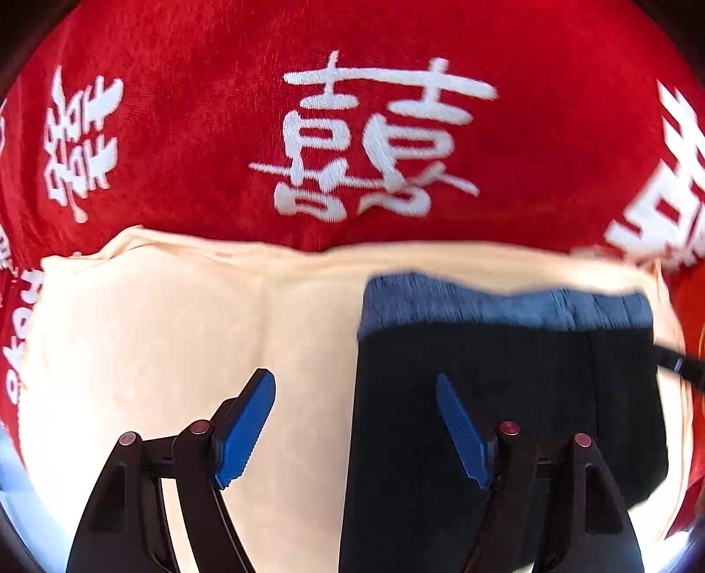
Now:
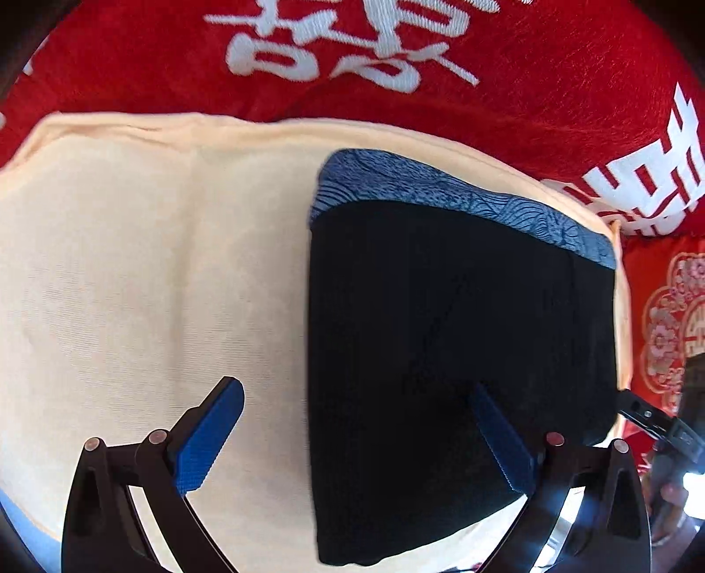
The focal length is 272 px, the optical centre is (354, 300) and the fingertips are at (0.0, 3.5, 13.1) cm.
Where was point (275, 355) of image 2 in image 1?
[330, 447]
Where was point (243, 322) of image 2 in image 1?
[304, 418]
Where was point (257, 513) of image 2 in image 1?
[300, 564]
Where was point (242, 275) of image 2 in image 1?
[304, 381]
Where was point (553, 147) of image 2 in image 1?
[565, 221]
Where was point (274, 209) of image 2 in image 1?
[329, 326]
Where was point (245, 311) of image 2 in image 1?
[306, 410]
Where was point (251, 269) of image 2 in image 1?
[312, 376]
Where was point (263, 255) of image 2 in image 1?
[321, 365]
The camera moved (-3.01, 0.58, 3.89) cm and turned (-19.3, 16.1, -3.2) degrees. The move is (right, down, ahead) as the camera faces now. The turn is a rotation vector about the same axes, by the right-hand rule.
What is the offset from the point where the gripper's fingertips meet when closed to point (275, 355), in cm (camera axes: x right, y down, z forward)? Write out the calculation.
Match in image 1: (330, 447)
Lens distortion: large, but it has little effect on this depth
Corrected for the turn = (330, 447) rotated by (19.3, -16.1, 3.2) degrees = (250, 345)
Shift in x = 250 - 275 = -25 px
Pixels from centre = 250 - 354 = -104 px
Depth = (focal length × move right - pixels from centre × move ahead) / shift = (272 × (-3.01) - (-104) × 3.89) / (-25) = (-818.72 - (-404.56)) / (-25) = -414.16 / (-25) = 16.6 cm
Right of the camera ≈ -5.1 cm
Down from the camera ≈ 3.6 cm
From the fingertips = (right, down, depth) - fingertips = (-5.1, 3.6, 16.6) - (0.0, 3.5, 13.1) = (-5.1, 0.1, 3.5) cm
Between the fingers? no
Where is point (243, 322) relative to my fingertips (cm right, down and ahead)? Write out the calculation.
Match in image 1: (304, 418)
Lens distortion: too large to triangulate
Depth ≈ 16.0 cm
Right of the camera ≈ -7.0 cm
Down from the camera ≈ 1.4 cm
From the fingertips = (right, down, depth) - fingertips = (-7.0, 1.4, 16.0) - (0.0, 3.5, 13.1) = (-7.0, -2.1, 2.9) cm
Between the fingers? no
